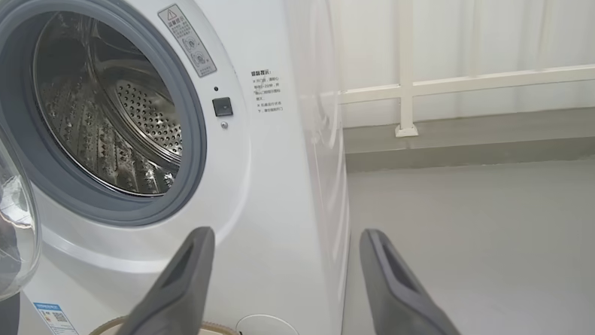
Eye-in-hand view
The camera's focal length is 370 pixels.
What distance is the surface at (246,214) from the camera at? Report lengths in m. That's 0.497 m.
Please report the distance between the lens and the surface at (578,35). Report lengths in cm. Estimated at 121.3 cm.
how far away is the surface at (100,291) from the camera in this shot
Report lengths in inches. Estimated at 24.6 in.
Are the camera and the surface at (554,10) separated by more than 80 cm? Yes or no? Yes.
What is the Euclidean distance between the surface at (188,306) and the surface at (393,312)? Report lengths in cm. About 4.6 cm apart.
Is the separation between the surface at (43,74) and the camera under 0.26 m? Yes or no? No.
